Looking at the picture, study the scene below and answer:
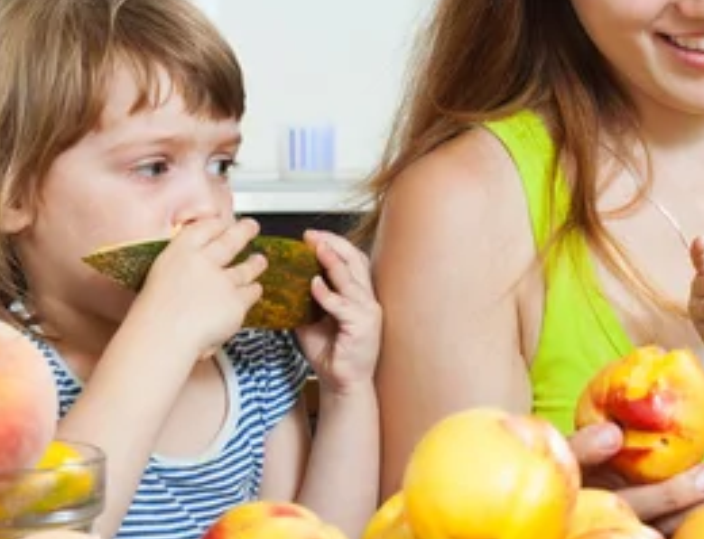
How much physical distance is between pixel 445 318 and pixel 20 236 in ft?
1.09

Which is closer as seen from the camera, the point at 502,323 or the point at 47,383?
the point at 47,383

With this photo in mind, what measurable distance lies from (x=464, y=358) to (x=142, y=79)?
327 millimetres

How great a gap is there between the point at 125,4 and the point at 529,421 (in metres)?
0.86

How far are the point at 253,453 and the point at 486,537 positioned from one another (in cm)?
86

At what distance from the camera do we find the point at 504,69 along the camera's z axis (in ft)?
5.76

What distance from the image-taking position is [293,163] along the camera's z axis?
11.7 feet

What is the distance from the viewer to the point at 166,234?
1.58 metres

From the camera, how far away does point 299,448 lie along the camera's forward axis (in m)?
1.71

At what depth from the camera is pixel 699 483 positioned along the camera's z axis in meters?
1.12

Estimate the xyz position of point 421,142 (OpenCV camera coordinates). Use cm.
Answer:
(6, -11, 175)

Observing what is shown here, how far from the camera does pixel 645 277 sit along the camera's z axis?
1.68 metres

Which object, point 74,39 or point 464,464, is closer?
point 464,464

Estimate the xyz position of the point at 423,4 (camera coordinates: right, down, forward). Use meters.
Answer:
(0.11, -0.42, 3.33)

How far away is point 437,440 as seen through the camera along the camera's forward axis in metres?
0.83

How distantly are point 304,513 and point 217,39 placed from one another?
80 cm

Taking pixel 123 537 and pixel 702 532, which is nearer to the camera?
pixel 702 532

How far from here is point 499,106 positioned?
1.74 metres

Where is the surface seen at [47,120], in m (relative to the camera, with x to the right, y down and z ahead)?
(-0.23, -0.11, 1.59)

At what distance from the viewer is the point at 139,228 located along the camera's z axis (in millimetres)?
1580

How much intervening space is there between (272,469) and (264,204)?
1441 millimetres
